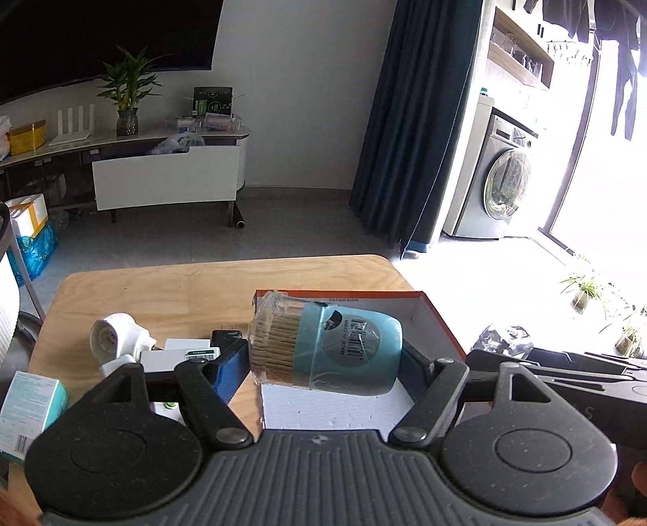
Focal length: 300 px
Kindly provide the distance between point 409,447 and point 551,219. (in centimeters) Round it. About 279 centimeters
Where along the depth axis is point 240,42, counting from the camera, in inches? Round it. About 42 inches
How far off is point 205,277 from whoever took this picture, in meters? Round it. About 0.42 meters
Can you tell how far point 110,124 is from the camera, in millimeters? About 1037 millimeters
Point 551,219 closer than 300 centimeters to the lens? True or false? True
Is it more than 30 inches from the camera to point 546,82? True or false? True
